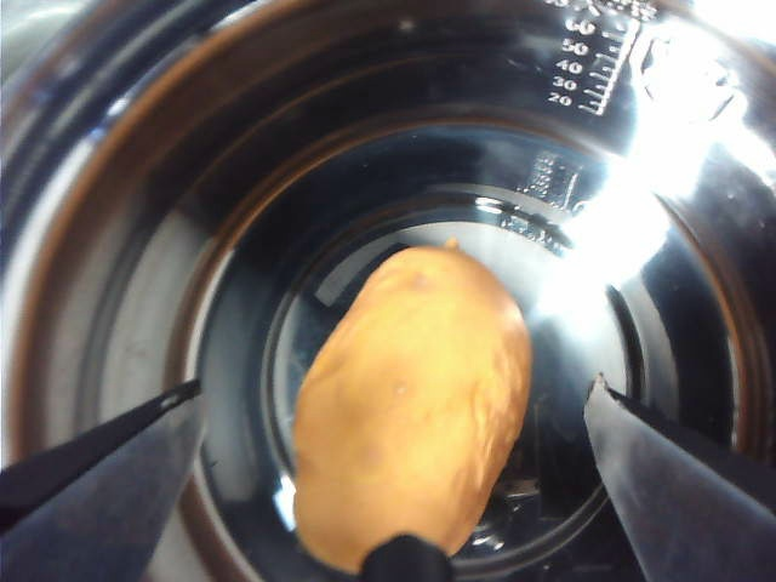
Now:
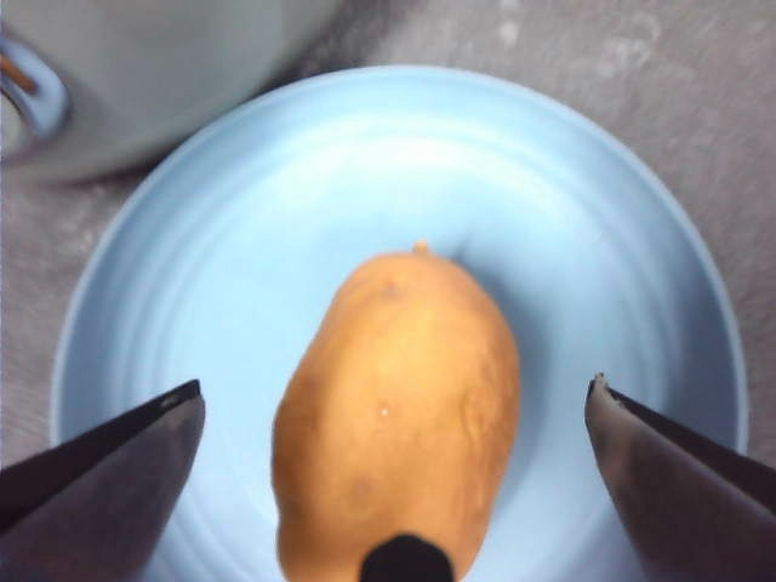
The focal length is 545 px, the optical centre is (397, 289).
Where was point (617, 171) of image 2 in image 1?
out of view
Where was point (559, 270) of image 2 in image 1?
out of view
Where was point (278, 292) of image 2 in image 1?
out of view
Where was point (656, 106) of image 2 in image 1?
out of view
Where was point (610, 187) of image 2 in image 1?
out of view
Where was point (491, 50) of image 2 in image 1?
out of view
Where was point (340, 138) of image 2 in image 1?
out of view
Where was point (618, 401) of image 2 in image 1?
on the gripper
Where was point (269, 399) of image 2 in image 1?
out of view
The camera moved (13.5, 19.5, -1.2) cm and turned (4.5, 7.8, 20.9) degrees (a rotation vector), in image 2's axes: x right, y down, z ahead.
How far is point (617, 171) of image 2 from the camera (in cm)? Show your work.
Match in image 1: out of view, so can't triangulate
Depth ~ 17.4 cm
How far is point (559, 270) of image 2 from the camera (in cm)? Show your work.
Match in image 1: out of view, so can't triangulate
Depth ~ 18.4 cm
